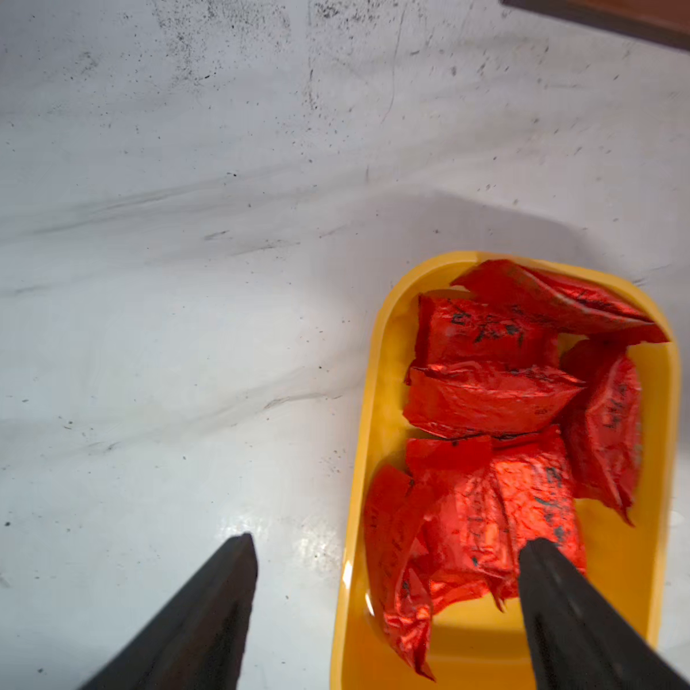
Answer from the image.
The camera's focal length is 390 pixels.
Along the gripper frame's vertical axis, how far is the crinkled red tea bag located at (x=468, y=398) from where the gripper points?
Down 3.3 cm.
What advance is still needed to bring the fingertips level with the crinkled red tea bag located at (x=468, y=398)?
11.1 cm.
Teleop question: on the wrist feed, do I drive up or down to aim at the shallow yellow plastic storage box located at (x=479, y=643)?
Down.
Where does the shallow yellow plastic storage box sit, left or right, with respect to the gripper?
Right.
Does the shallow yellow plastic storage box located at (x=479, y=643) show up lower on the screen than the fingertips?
Yes.
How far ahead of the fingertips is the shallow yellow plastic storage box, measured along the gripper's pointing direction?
8.1 cm.
